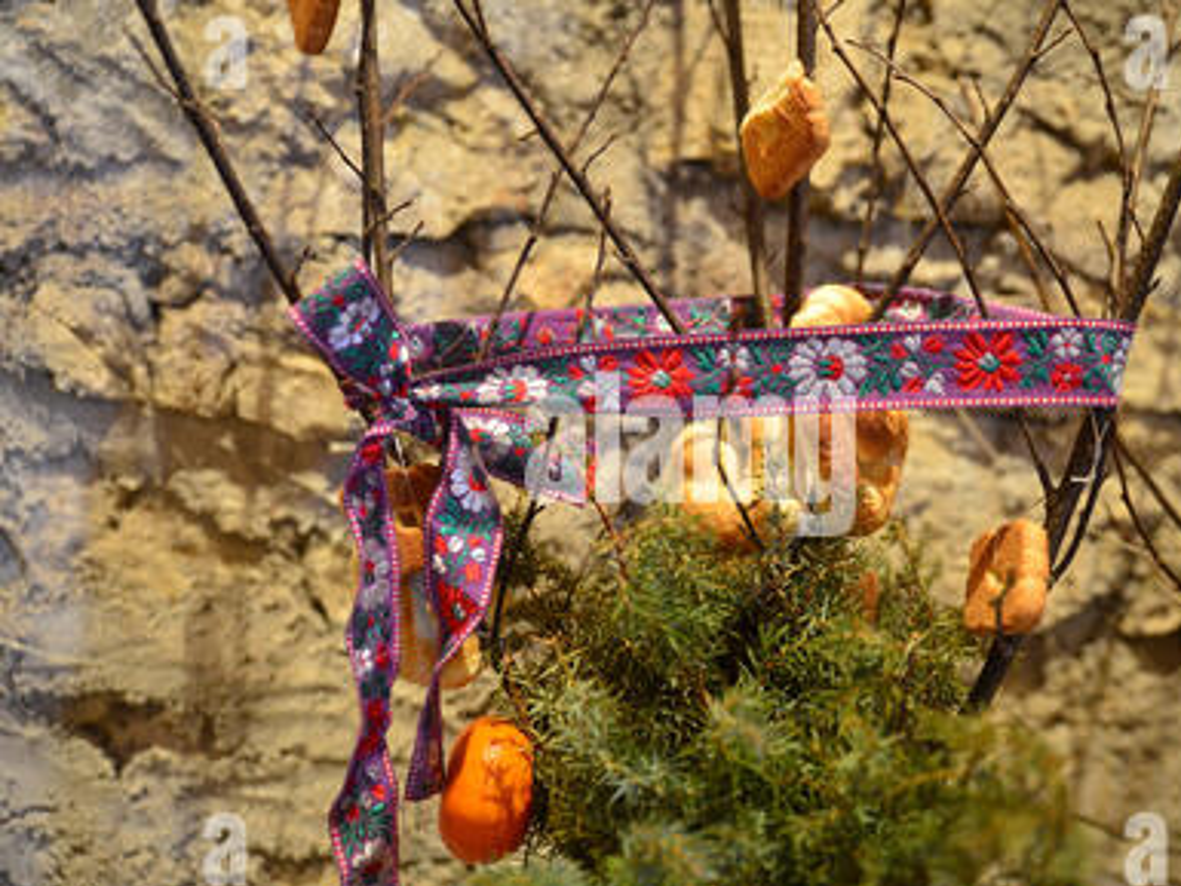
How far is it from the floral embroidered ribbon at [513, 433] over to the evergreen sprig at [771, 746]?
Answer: Roughly 0.18 m in a straight line.
